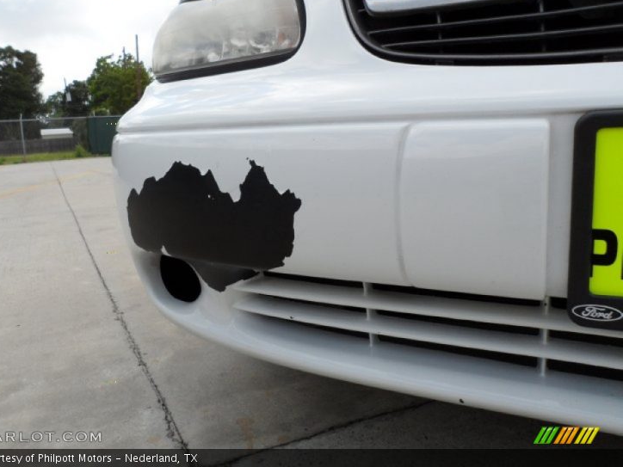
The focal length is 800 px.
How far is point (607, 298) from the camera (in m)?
1.177
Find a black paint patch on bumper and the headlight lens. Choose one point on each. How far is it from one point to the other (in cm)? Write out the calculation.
Black paint patch on bumper: at (215, 223), depth ≈ 145.4 cm
Headlight lens: at (228, 28), depth ≈ 154.7 cm
Gap in the image plane ≈ 37.4 cm
Depth gap = 154.7 − 145.4 = 9.3 cm
Distance = √(gap in the image plane² + depth gap²) = √(37.4² + 9.3²) = 38.5 cm
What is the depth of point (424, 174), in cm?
124.7
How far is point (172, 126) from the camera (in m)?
1.514
